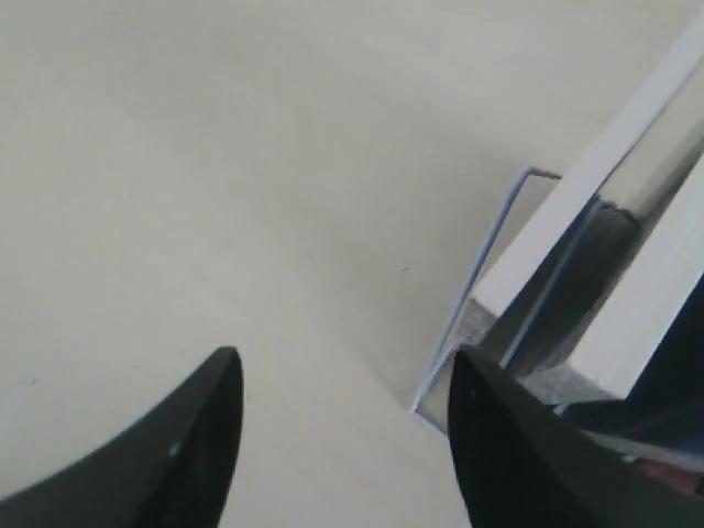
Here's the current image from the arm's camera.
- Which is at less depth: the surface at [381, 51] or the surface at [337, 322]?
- The surface at [337, 322].
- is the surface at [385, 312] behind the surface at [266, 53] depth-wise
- Nope.
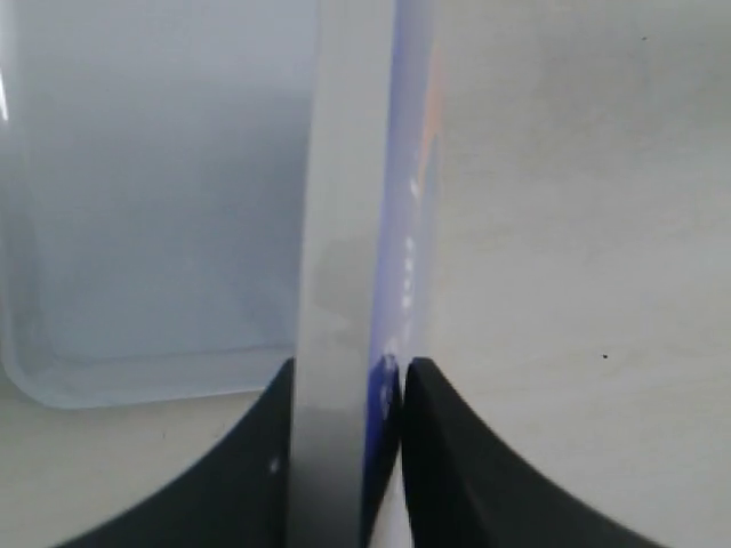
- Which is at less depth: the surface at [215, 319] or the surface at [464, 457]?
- The surface at [464, 457].
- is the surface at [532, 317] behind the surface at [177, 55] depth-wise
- Yep.
